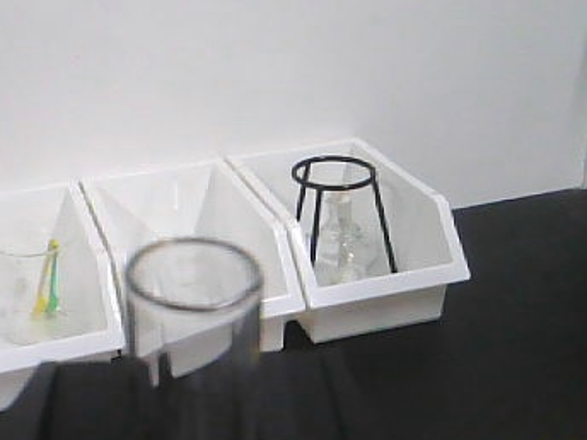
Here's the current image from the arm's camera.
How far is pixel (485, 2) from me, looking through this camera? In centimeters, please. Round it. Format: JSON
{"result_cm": 95}

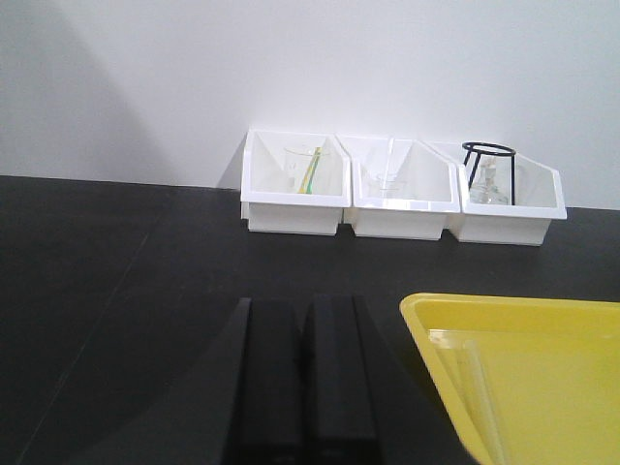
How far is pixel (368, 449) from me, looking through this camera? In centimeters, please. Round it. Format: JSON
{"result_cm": 7}

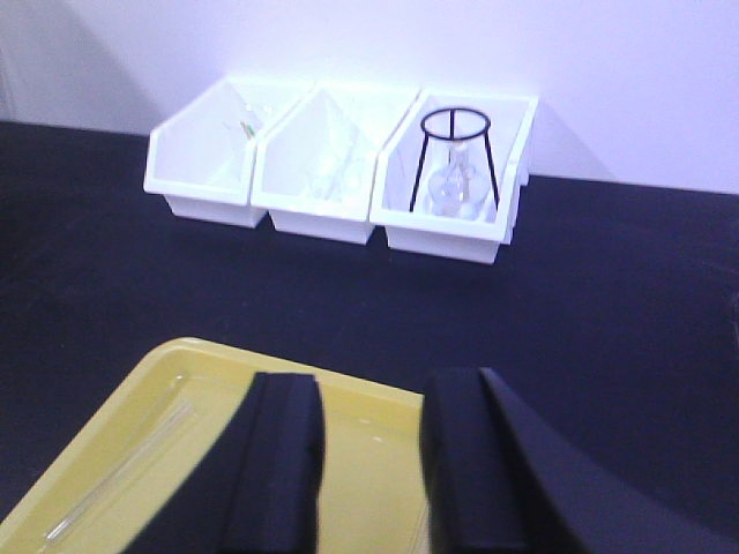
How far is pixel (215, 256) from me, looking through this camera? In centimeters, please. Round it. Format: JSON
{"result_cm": 72}

